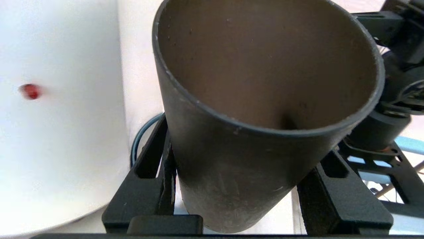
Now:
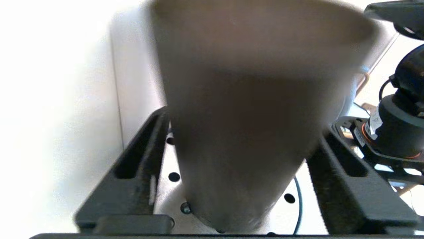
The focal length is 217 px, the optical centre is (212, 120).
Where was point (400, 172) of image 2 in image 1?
[371, 163]
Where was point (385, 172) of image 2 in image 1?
[358, 163]
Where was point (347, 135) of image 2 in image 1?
hidden
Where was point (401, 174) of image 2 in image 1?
[371, 165]
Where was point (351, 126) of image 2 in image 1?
hidden
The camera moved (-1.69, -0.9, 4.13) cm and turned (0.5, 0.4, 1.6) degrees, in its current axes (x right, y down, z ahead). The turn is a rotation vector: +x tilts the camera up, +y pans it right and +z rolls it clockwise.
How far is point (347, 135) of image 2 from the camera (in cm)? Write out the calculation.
Match in image 1: hidden, so can't triangulate
Estimated depth ≈ 38.1 cm
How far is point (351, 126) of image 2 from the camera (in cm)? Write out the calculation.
Match in image 1: hidden, so can't triangulate
Estimated depth ≈ 38.7 cm
